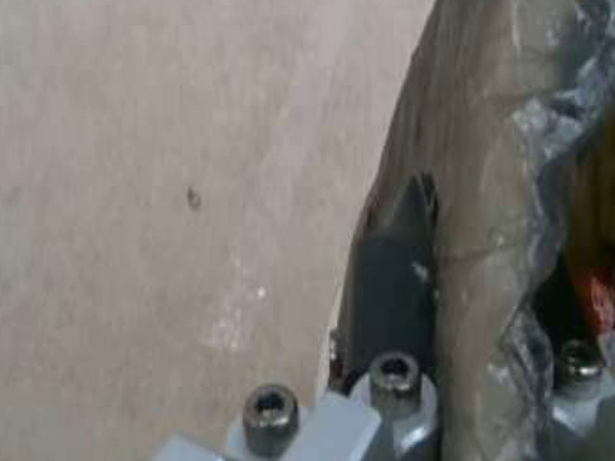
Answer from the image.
Which of these is closer to the viewer: the spot at 215,254 or the spot at 367,64?
Answer: the spot at 215,254
How far into the scene is the spot at 281,8, counting from the camera?
Answer: 75.1 centimeters
Need the closer of the spot at 42,352 and the spot at 170,130 to the camera.
Answer: the spot at 42,352
Say the depth of the spot at 165,33.
Answer: 75.0 centimeters
is the spot at 335,1 further away than 100 centimeters from cam
Answer: no
